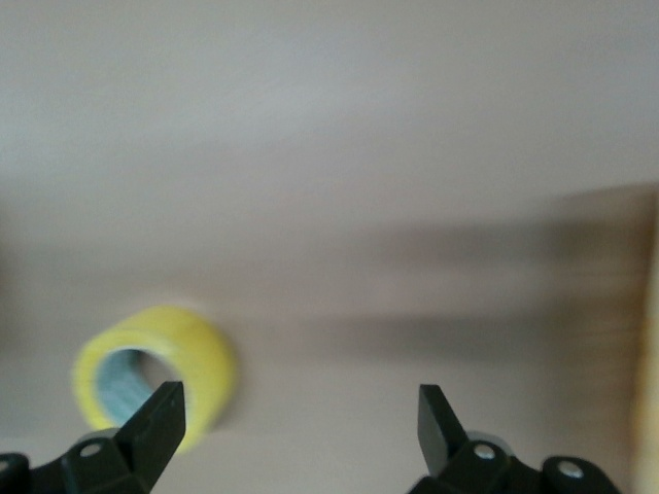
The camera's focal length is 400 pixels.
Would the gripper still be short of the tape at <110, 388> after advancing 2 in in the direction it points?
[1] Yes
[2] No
[1]
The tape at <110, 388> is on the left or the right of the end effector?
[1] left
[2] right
[1]
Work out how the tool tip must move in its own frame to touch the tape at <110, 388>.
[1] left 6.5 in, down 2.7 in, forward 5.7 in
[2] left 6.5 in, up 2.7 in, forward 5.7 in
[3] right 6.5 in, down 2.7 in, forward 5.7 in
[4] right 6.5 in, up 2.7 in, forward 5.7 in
[1]
